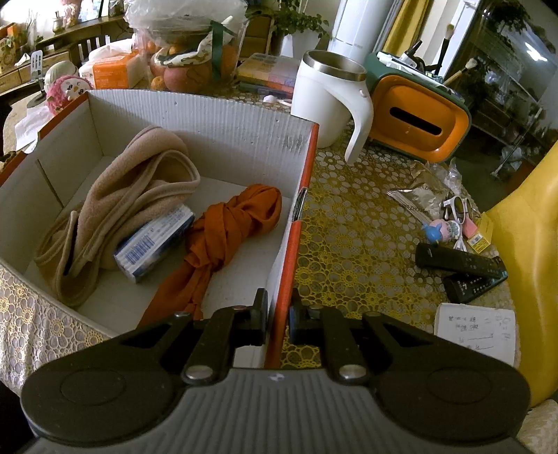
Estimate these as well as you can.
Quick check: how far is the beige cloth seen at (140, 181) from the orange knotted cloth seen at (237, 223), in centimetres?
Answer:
around 9.3 centimetres
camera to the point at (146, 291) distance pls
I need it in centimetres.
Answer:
around 20.4 centimetres
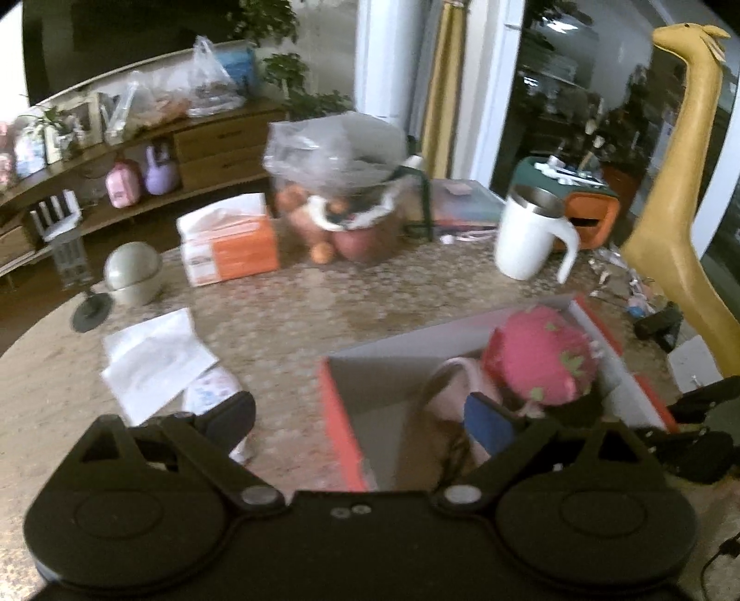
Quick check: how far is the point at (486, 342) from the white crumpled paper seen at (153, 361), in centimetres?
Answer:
around 35.8 centimetres
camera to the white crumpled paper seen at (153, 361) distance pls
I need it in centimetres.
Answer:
around 34.2 centimetres
